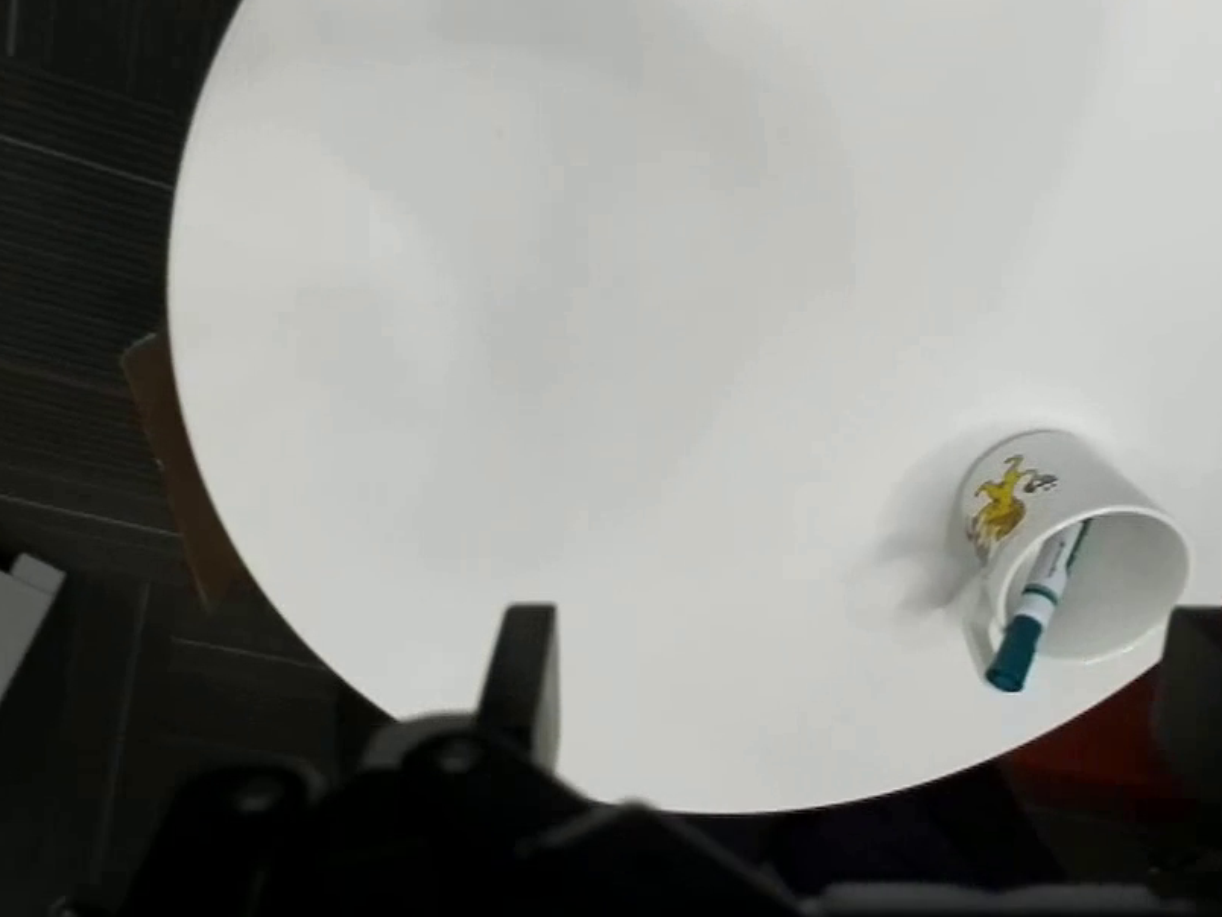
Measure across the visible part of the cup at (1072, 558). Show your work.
True span ≈ 11.2 cm
Edge pixels: (1072, 435), (1072, 660)
Apparent span = 660 - 435 = 225 px
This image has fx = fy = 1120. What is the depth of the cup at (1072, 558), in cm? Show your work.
Depth = focal length × true span / apparent span = 1120 × 11.2 / 225 = 55.8 cm
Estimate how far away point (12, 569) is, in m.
1.370
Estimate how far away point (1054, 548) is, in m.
0.546
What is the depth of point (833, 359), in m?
0.544
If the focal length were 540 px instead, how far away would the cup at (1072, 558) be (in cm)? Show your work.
Depth = focal length × true span / apparent span = 540 × 11.2 / 225 = 26.9 cm
